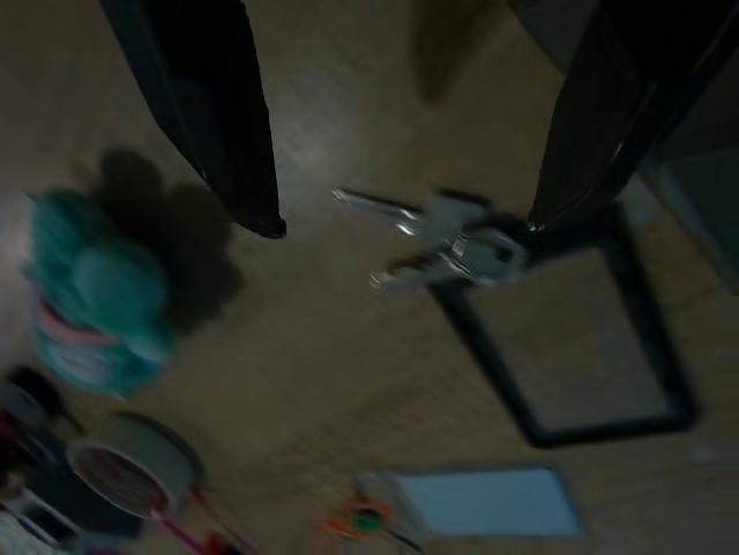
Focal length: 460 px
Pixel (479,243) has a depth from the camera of 0.160 m.
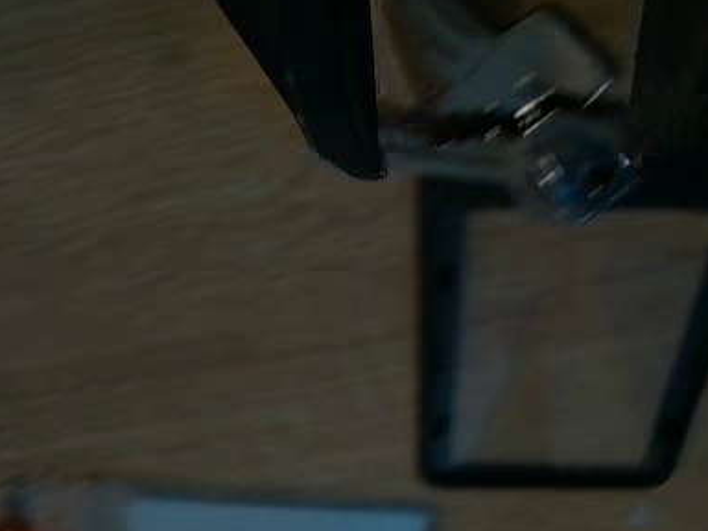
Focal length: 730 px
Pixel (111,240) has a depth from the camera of 0.154 m.
